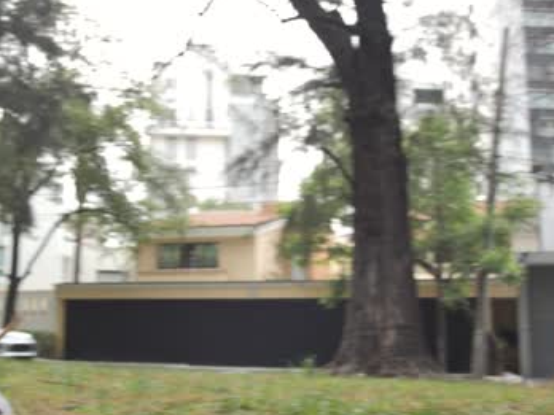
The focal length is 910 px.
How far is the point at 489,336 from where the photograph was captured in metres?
27.7

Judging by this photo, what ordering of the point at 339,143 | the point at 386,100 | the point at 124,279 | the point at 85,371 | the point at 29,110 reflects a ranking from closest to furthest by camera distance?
the point at 85,371 < the point at 386,100 < the point at 29,110 < the point at 339,143 < the point at 124,279

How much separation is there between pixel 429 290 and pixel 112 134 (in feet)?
37.1

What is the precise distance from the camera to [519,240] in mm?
37948

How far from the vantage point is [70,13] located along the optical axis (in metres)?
19.8

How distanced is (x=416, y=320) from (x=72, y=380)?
6673 mm

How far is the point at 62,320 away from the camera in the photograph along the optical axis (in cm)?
3519

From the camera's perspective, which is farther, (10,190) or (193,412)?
(10,190)

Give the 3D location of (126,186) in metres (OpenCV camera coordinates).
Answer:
(-4.96, -0.68, 30.15)

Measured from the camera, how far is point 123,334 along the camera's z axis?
3421cm

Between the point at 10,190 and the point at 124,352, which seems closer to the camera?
the point at 10,190

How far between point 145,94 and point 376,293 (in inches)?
516

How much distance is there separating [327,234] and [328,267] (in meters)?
5.41

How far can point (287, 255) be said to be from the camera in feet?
94.3

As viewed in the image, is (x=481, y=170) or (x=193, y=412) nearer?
(x=193, y=412)

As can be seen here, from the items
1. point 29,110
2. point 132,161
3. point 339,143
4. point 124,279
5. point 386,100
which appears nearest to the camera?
point 386,100

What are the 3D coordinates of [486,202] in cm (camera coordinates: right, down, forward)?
(608, -14, 2668)

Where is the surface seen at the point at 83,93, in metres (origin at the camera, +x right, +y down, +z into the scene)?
(-4.53, -2.68, 21.45)

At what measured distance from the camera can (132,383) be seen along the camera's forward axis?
195 inches

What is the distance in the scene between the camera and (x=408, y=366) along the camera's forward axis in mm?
10474

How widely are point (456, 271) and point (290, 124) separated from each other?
9.58m

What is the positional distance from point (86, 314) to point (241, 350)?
265 inches

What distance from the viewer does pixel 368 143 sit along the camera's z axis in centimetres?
1144
